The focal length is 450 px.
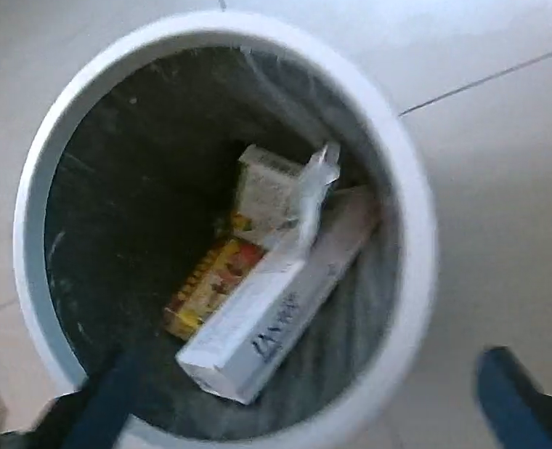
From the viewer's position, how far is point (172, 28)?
21.0 centimetres

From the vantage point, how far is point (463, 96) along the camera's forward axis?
15.34 inches

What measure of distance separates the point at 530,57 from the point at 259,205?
0.996 ft

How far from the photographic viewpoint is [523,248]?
0.375 metres

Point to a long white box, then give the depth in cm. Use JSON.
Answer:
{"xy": [267, 315], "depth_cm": 25.0}

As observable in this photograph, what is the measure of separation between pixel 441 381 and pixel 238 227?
0.814ft

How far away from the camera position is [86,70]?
228 mm

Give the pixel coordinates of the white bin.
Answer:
(412,197)

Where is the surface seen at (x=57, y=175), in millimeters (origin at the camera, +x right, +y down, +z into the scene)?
(-135, -30, 249)

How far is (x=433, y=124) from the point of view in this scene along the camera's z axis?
0.399 m

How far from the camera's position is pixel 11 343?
59.2 centimetres

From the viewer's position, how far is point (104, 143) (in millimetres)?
269

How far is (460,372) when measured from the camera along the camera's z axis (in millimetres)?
394

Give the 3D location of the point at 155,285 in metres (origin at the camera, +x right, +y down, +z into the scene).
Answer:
(-0.091, 0.046, 0.327)

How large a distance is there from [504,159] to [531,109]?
5.9cm

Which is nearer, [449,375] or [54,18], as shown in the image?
[449,375]

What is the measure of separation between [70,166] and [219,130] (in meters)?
0.113

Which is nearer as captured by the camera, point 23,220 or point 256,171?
point 23,220

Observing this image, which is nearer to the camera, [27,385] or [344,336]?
[344,336]
